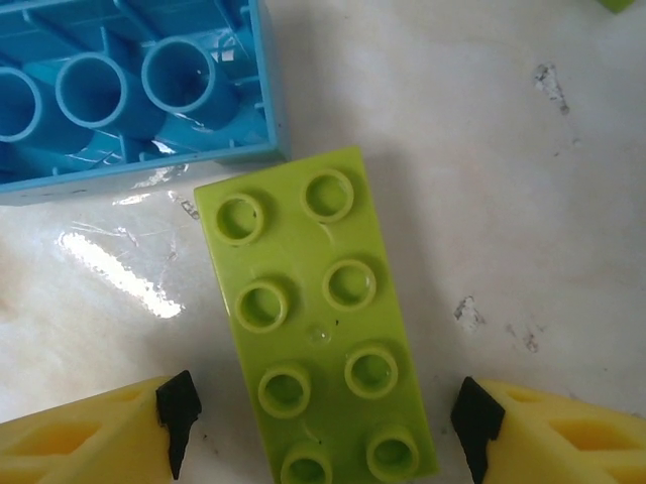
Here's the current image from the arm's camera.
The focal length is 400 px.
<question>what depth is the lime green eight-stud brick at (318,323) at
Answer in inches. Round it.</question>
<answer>3 inches from the camera.</answer>
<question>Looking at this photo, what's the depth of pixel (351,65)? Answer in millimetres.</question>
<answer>Roughly 88 millimetres.</answer>
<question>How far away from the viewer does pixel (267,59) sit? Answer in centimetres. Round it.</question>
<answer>Close to 7 centimetres.</answer>
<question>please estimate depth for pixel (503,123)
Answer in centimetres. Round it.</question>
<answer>The depth is 9 centimetres.</answer>
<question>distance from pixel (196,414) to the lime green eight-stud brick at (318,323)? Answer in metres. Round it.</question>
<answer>Around 0.04 metres, point to point.</answer>
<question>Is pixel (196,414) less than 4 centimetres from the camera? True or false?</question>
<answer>False</answer>
